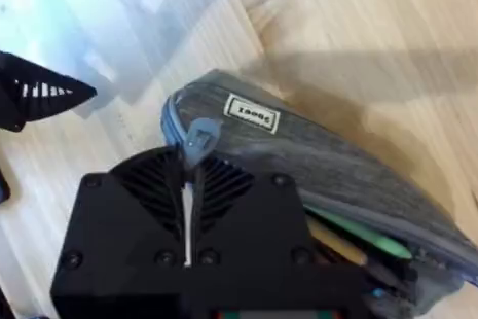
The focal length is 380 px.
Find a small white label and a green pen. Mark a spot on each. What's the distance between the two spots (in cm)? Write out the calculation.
Small white label: pixel (243, 109), depth ≈ 24.8 cm
Green pen: pixel (383, 243), depth ≈ 23.0 cm
Gap across the image ≈ 11.8 cm
Depth gap = 24.8 - 23.0 = 1.8 cm
Total distance = √(gap across the image² + depth gap²) = √(11.8² + 1.8²) = 11.9 cm
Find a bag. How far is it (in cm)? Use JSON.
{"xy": [347, 185], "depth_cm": 22.4}
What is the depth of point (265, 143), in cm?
23.3
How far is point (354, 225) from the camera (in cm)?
23.0
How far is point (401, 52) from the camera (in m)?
0.278
